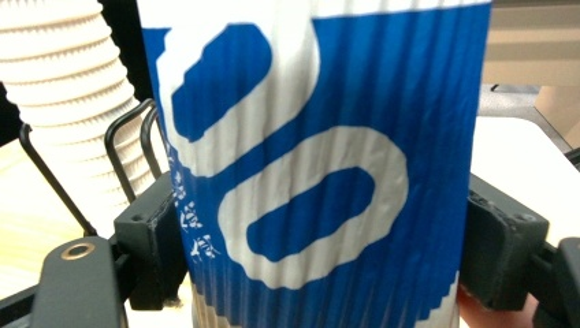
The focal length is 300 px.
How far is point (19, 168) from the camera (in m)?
0.419
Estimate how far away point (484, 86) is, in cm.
211.6
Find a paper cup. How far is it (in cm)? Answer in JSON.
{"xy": [316, 92], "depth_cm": 4.3}
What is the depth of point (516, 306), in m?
0.068
